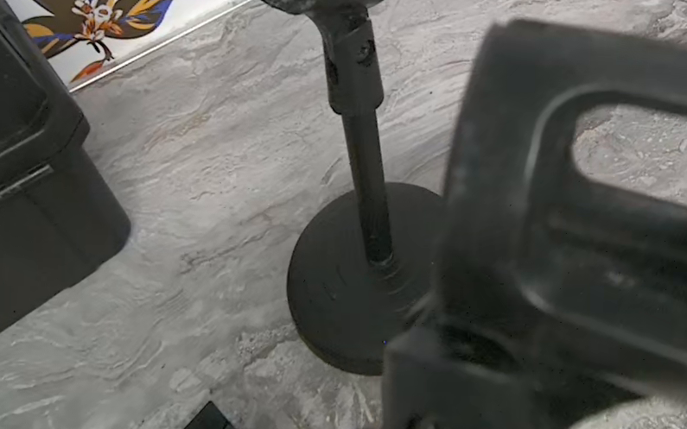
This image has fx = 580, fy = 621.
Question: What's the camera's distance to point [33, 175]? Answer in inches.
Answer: 12.6

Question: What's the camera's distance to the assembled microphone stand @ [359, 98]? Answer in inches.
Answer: 9.9

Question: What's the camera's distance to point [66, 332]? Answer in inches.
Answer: 15.4

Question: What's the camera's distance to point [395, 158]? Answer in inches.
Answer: 16.4

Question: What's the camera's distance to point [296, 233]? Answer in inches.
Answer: 15.7

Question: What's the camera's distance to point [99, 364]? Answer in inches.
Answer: 14.7

